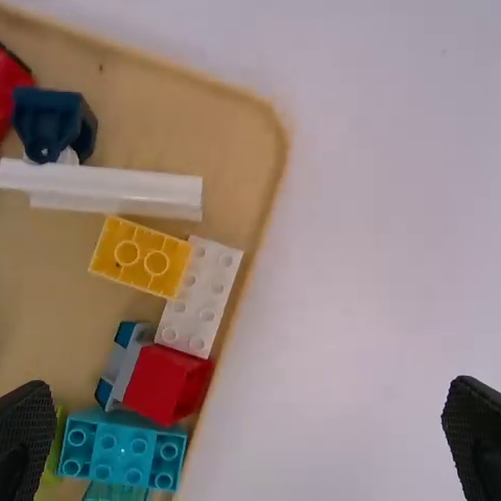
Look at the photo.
Do you know how far the fingertips are from the wooden tray at (231, 146)? (in centimetres) Answer in JSON. Answer: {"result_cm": 17.7}
